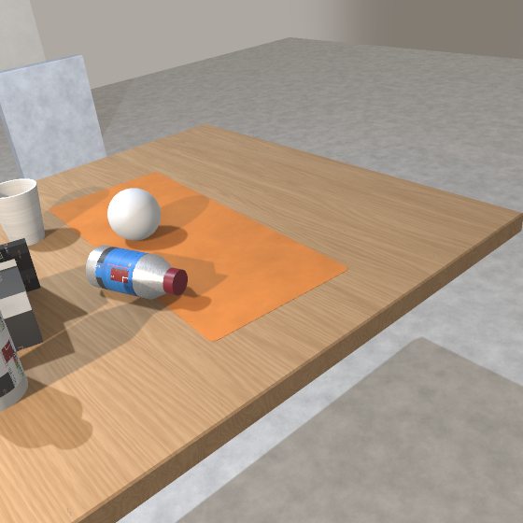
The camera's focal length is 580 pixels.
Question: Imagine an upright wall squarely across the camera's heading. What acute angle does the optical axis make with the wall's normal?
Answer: 30°

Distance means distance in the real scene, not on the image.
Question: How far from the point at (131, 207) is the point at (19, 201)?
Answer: 16.0cm

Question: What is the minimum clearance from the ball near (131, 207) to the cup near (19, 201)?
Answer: 10.6cm

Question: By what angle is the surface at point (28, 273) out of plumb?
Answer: 29°

